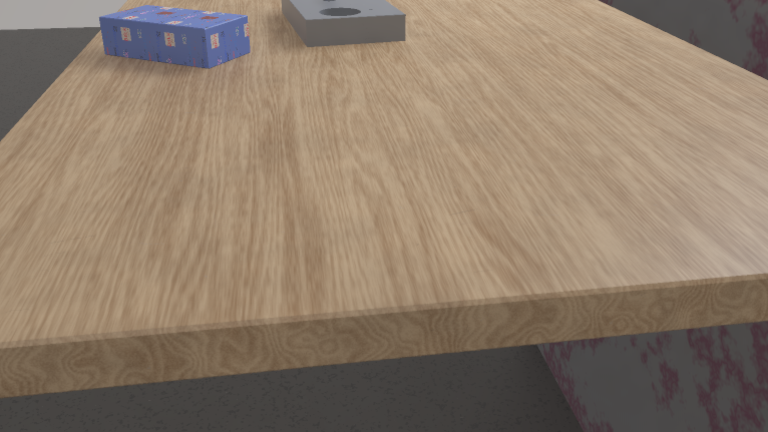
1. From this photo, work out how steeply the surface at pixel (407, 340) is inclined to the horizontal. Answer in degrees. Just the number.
90
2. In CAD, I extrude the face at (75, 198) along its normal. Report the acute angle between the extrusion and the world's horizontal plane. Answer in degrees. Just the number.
90
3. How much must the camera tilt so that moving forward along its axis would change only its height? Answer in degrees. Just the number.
64
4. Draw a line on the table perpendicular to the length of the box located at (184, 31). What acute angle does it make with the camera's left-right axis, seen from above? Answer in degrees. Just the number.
64
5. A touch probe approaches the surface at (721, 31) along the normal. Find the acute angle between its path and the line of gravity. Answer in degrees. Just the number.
90
